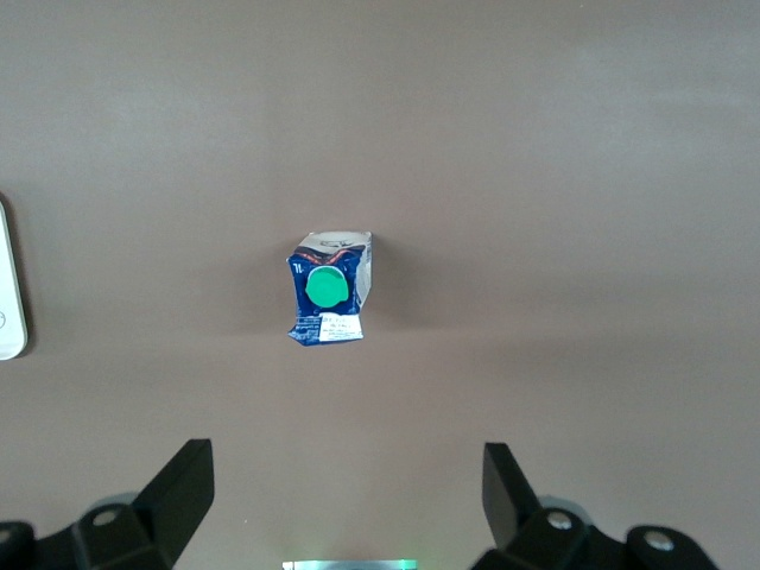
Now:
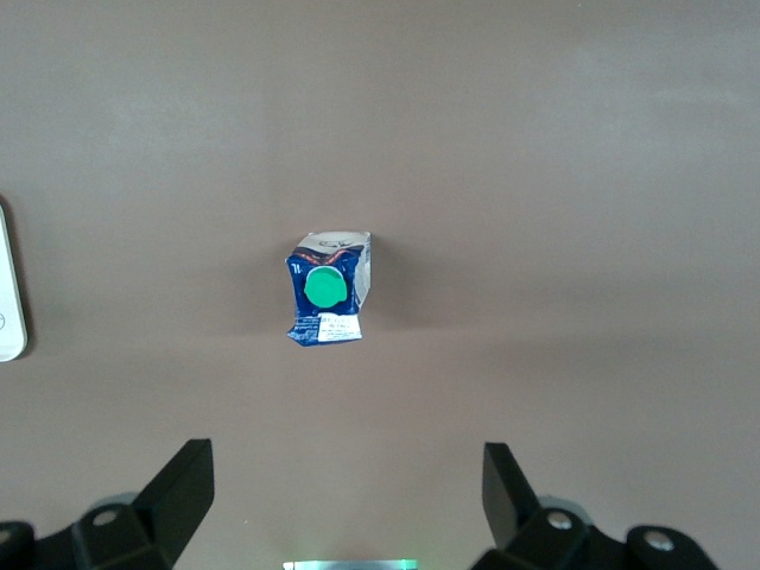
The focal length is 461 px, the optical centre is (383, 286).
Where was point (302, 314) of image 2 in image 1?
[303, 313]
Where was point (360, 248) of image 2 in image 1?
[361, 248]
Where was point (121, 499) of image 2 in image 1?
[121, 499]
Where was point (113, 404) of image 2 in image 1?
[113, 403]
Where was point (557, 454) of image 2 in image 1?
[557, 454]
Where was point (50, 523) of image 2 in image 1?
[50, 522]
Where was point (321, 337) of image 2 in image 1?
[322, 337]
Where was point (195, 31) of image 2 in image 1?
[197, 30]
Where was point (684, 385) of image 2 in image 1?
[684, 386]
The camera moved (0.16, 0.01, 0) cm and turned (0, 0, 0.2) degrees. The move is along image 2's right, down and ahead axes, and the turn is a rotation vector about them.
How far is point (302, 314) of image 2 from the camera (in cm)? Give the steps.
In image 1: (303, 313)
Lens distortion: small
Without the rotation = (303, 313) rotated by (0, 0, -0.2) degrees = (303, 313)
Parallax in x = 303 - 302 = 1 px, too small to triangulate
Estimated depth ≈ 38.3 cm
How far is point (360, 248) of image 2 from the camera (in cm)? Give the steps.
In image 1: (361, 248)
Lens distortion: small
Without the rotation = (361, 248) rotated by (0, 0, -0.2) degrees = (361, 248)
Parallax in x = 361 - 360 = 1 px, too small to triangulate
Estimated depth ≈ 44.4 cm
